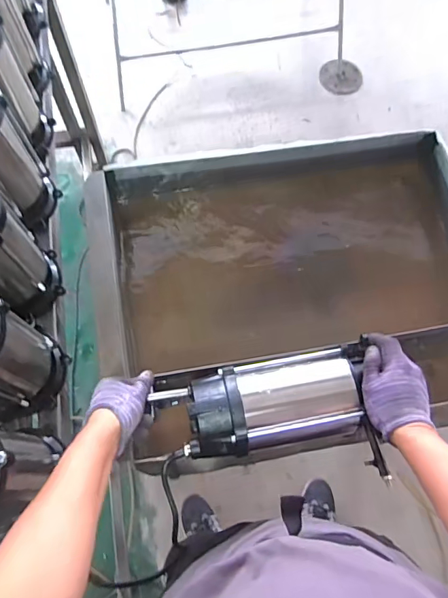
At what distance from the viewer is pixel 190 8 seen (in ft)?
7.63

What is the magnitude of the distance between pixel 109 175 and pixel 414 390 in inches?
27.75

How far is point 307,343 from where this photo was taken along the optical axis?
1009 millimetres

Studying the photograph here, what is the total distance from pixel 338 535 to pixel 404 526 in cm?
90.9

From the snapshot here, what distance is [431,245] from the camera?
1.01m

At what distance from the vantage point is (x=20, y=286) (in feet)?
2.41

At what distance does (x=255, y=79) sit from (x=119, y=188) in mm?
1489

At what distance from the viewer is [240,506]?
148.4 cm

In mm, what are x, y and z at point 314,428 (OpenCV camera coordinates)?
(130, 185, 633)

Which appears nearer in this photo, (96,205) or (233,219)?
(96,205)

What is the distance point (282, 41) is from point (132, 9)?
28.66 inches

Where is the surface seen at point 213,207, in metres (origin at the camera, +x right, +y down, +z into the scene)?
(-0.021, -0.200, 0.989)

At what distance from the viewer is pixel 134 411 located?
1.985 ft

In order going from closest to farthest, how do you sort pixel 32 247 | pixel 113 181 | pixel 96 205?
pixel 32 247
pixel 96 205
pixel 113 181

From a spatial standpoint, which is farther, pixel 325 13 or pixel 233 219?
pixel 325 13

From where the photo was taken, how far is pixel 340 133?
1967mm

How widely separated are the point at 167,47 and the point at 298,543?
7.388 feet

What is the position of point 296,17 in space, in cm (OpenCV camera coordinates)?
(39.2, -150.1, 243.4)

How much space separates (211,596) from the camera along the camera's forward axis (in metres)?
0.45

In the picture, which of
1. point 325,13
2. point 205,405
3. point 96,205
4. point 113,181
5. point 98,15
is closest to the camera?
point 205,405

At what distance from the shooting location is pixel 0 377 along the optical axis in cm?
63.1

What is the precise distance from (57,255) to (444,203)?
31.78 inches

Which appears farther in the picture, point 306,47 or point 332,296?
point 306,47
